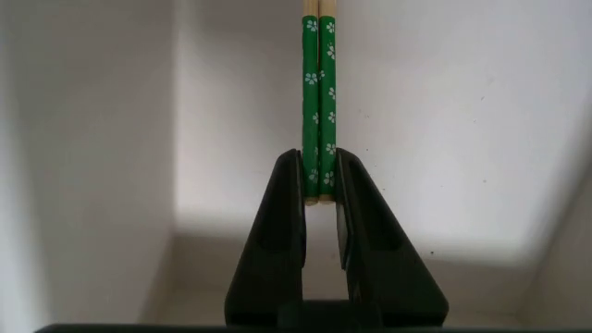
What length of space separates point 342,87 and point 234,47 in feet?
0.25

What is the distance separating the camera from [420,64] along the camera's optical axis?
8.35 inches

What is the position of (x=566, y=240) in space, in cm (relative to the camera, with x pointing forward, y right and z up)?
(24.6, 22.2, -5.9)

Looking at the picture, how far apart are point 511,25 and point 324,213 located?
18.3 centimetres

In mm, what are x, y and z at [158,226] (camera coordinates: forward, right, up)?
(210, -94, -41)

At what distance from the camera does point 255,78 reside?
0.671 feet

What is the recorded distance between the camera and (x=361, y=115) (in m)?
0.22

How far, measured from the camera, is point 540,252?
0.859 ft

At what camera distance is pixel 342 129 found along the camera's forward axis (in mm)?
222

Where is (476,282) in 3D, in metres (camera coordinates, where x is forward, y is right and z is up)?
(0.274, 0.165, -0.105)

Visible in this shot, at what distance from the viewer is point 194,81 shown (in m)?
0.20

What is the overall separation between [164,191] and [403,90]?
182mm

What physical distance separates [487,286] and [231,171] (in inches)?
9.87

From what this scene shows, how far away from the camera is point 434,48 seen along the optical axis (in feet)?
0.68

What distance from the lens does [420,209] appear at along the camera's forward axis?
0.25 m

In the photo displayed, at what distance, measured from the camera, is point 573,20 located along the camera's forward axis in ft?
0.67

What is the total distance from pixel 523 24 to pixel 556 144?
3.82 inches

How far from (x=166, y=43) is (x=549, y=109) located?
0.887 ft
